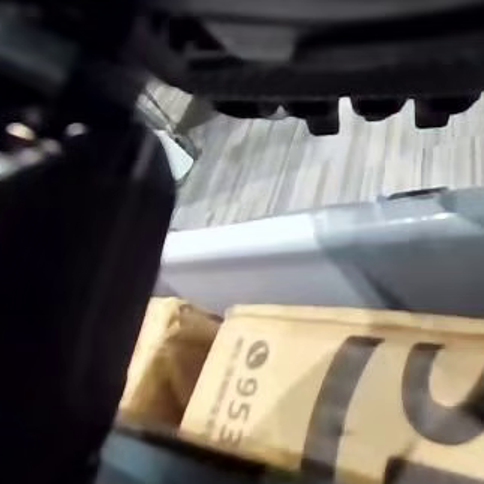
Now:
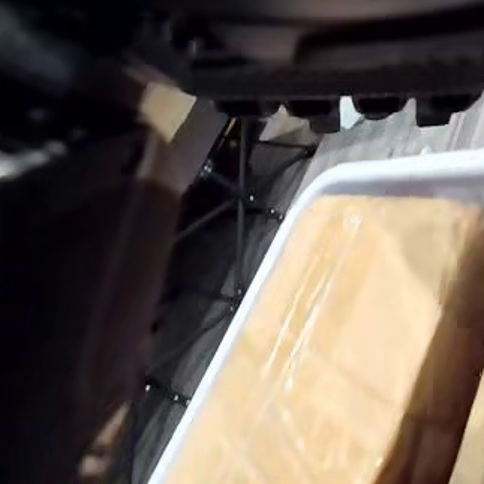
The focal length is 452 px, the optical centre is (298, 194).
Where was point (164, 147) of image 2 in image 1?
on the gripper
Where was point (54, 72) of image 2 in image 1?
on the gripper
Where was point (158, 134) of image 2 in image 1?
on the gripper
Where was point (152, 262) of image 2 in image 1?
on the gripper
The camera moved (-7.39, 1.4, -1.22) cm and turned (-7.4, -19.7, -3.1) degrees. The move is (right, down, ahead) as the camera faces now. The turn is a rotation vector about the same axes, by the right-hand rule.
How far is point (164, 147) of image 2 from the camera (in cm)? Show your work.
In image 1: it moves with the camera, so can't triangulate
Depth ≈ 6.6 cm
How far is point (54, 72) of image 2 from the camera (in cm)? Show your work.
In image 1: it moves with the camera, so can't triangulate
Depth ≈ 5.4 cm
